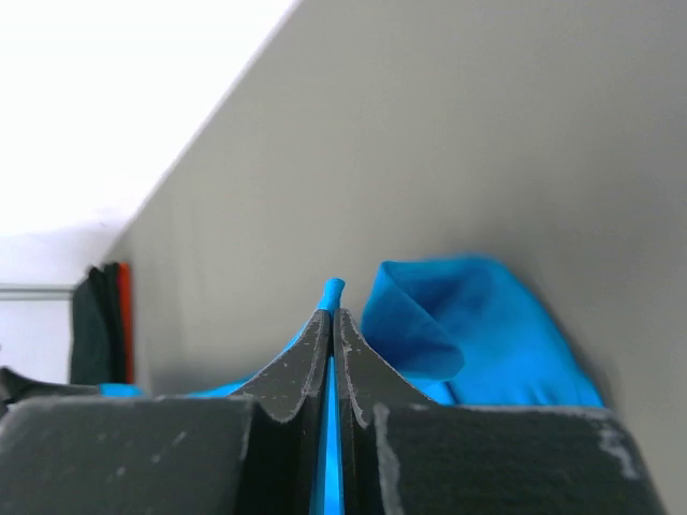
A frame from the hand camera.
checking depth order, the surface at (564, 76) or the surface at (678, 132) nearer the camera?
The surface at (678, 132).

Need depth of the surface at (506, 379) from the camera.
22.1 cm.

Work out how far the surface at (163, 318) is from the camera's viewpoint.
59.6 cm.

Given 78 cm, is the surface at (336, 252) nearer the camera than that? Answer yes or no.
Yes.

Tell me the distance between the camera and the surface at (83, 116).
49.0 cm.

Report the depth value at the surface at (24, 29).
38.0 cm.

